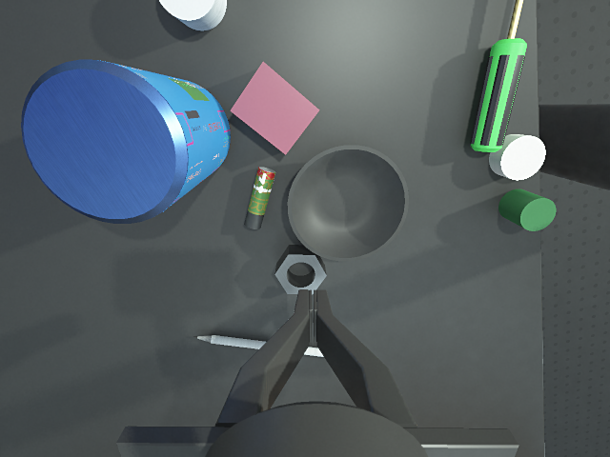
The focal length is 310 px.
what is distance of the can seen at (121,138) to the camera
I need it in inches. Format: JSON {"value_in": 5.5}
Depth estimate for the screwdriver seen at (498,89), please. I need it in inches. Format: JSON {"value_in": 8.6}
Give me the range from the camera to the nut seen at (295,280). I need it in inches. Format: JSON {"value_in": 11.2}
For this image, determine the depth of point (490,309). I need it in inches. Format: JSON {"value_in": 12.3}
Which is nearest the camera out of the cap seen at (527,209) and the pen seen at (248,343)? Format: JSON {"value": "cap"}
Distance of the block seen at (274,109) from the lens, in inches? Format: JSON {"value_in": 8.6}
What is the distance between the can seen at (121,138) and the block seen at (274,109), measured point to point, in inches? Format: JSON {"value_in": 4.2}
